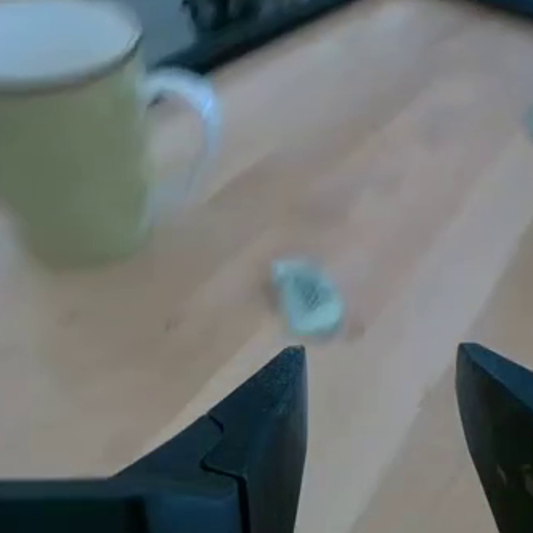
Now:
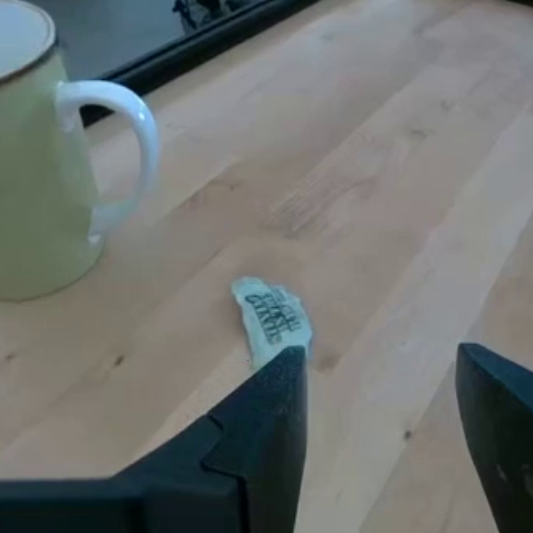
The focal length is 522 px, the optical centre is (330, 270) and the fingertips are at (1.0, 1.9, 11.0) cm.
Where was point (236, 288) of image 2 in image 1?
[274, 266]
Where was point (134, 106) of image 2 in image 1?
[201, 103]
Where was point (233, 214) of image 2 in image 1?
[268, 201]
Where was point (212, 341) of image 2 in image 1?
[251, 313]
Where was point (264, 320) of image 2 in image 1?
[299, 295]
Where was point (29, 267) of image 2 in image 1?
[93, 237]
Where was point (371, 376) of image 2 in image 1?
[391, 349]
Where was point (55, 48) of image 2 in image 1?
[137, 47]
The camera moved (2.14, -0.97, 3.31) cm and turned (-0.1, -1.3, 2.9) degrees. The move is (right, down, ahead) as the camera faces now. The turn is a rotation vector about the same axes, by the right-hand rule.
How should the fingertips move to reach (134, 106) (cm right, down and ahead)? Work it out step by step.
In image 1: (201, 103)
Lens distortion: small
Without the rotation = (201, 103) rotated by (0.1, 1.3, -2.9) degrees = (205, 109)
Parallax in x = 205 - 134 = 71 px
Pixels from centre = 205 - 330 = -125 px
Depth = (focal length * move right - pixels from centre * move ahead) / parallax = (522 * 2.14 - (-125) * 3.31) / 71 = (1117.08 - (-413.75)) / 71 = 1530.83 / 71 = 21.6 cm
Right of the camera = (x - centre x) * depth / focal length = (134 - 330) * 21.6 / 522 = -8.1 cm
Down from the camera = (y - centre y) * depth / focal length = (106 - 270) * 21.6 / 522 = -6.8 cm
Offset = (right, down, depth) - fingertips = (-8.1, -6.8, 21.6) - (1.0, 1.9, 11.0) = (-9.1, -8.7, 10.6) cm
Between the fingers? no
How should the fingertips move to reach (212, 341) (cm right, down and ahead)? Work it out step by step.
In image 1: (251, 313)
Lens distortion: small
Without the rotation = (251, 313) rotated by (0.1, 1.3, -2.9) degrees = (265, 316)
Parallax in x = 265 - 212 = 53 px
Pixels from centre = 265 - 330 = -65 px
Depth = (focal length * move right - pixels from centre * move ahead) / parallax = (522 * 2.14 - (-65) * 3.31) / 53 = (1117.08 - (-215.15)) / 53 = 1332.23 / 53 = 25.1 cm
Right of the camera = (x - centre x) * depth / focal length = (212 - 330) * 25.1 / 522 = -5.7 cm
Down from the camera = (y - centre y) * depth / focal length = (341 - 270) * 25.1 / 522 = 3.4 cm
Offset = (right, down, depth) - fingertips = (-5.7, 3.4, 25.1) - (1.0, 1.9, 11.0) = (-6.7, 1.5, 14.1) cm
Between the fingers? no
